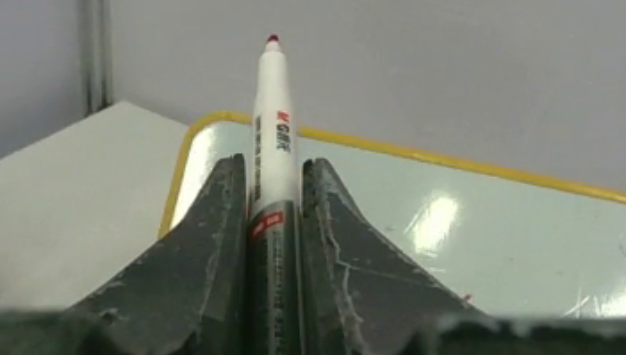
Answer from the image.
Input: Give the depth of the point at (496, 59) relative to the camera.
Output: 75.0 centimetres
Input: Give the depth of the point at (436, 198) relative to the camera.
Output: 45.9 centimetres
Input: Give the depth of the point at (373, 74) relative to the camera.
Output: 82.7 centimetres
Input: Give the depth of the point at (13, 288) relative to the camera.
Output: 70.5 centimetres
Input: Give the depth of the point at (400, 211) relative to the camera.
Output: 46.2 centimetres
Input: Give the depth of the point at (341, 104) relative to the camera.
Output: 86.5 centimetres
